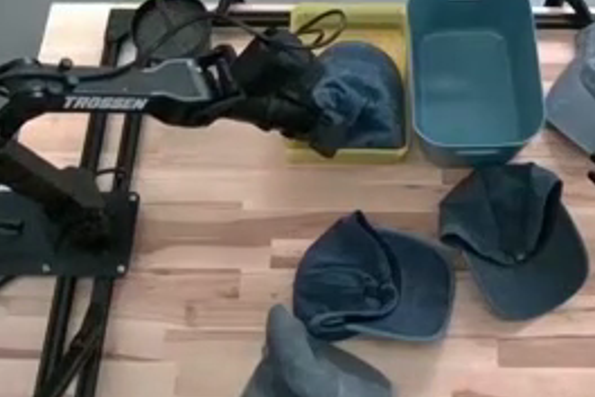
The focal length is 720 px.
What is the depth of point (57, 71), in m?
0.720
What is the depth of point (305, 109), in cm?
94.2
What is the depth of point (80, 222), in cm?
91.3
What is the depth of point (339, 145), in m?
0.913
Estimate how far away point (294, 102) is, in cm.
92.9
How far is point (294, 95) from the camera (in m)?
0.921
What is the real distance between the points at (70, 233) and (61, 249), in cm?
4.3
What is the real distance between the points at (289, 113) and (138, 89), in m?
0.208
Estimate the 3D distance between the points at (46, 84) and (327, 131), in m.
0.330
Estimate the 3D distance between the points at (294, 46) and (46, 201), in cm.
35.5
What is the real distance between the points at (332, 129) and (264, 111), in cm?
8.8
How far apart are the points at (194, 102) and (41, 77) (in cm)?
16.3
